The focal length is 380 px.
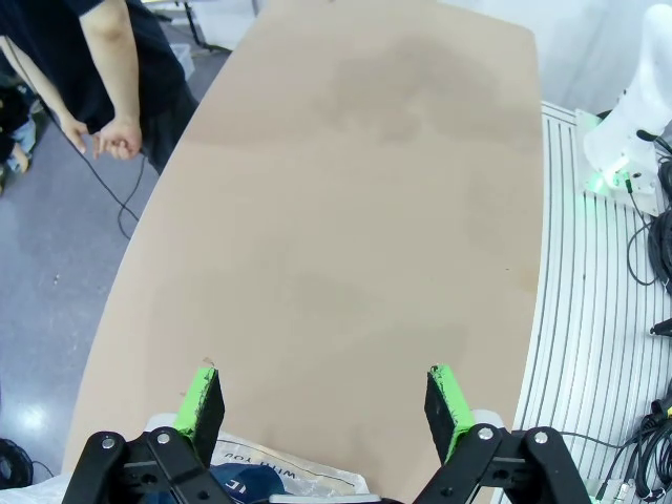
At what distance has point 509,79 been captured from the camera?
61.5 centimetres

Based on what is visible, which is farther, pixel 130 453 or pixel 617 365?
pixel 617 365

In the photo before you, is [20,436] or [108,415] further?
[20,436]

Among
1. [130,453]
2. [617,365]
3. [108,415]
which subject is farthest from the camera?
[617,365]

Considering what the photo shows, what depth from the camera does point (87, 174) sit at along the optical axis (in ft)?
5.24

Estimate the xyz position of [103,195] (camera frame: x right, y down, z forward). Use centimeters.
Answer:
(-104.4, -30.0, 154.8)

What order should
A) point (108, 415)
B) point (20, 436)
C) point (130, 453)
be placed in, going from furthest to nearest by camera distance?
point (20, 436), point (108, 415), point (130, 453)

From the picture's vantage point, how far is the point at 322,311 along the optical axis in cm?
48.1

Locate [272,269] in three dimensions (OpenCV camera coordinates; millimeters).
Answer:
(-73, 12, 501)

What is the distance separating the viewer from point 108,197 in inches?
60.70

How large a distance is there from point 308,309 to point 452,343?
0.19 metres

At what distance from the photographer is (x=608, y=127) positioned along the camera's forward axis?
74.9 cm

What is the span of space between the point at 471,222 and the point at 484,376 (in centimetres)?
21.6

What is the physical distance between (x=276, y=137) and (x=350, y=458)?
18.53 inches

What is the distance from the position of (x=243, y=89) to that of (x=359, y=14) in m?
0.31

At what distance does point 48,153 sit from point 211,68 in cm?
104.8

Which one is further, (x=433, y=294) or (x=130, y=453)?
(x=433, y=294)

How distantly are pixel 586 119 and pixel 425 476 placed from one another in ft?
3.45

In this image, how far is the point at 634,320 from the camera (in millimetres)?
657

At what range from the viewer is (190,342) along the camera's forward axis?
1.542 feet

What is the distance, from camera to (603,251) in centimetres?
73.0

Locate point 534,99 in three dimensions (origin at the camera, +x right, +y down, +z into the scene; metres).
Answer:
(0.389, -0.303, 0.599)

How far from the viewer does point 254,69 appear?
0.62 meters
